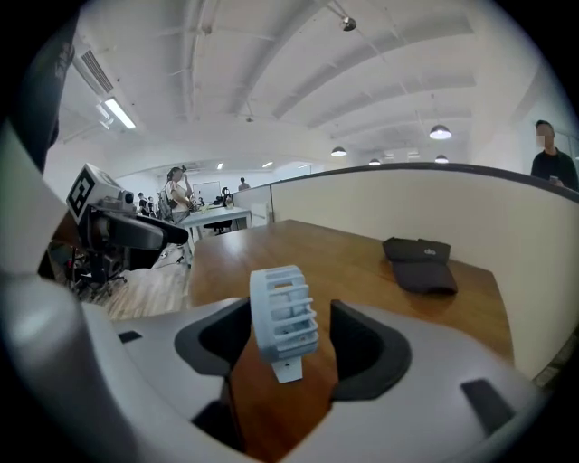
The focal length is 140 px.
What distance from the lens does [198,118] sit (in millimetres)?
2723

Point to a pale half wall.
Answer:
[435, 209]

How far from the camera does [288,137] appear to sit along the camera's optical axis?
3995 millimetres

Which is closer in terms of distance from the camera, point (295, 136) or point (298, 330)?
point (298, 330)

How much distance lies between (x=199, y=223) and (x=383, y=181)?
5.213ft

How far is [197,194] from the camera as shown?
4.54 metres

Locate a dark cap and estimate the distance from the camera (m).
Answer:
(417, 263), 0.216 m

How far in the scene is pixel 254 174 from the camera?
4.98m

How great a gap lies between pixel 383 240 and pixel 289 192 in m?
0.63

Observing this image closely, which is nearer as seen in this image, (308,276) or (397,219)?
(308,276)

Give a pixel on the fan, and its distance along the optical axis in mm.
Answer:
(282,315), 75 mm

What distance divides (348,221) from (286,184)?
51.3 centimetres

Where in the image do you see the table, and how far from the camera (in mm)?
[362,263], 327 mm

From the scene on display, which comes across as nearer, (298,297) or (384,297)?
(298,297)

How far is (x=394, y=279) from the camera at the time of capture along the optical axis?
0.25 m

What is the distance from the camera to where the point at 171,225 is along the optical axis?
174mm

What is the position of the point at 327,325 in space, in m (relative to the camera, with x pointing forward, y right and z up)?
(0.178, 0.054, -0.138)

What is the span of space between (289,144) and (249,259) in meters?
4.77

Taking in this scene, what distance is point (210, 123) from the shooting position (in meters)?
2.94

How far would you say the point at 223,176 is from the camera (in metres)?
4.71

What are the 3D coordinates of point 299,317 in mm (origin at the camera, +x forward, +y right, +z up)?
(75, 5, -52)
